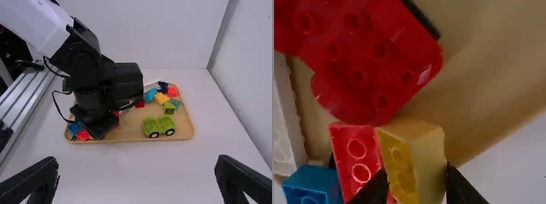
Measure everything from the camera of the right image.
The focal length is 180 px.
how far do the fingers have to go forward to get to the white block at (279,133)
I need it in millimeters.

about 27 millimeters

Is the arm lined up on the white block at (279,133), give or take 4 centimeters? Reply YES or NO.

NO

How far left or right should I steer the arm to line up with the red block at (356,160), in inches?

1.3 inches to the left

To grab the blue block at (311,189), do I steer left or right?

left

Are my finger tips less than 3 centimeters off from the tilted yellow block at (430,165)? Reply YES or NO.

YES

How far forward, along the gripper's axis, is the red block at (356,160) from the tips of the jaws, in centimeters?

about 0.8 centimeters

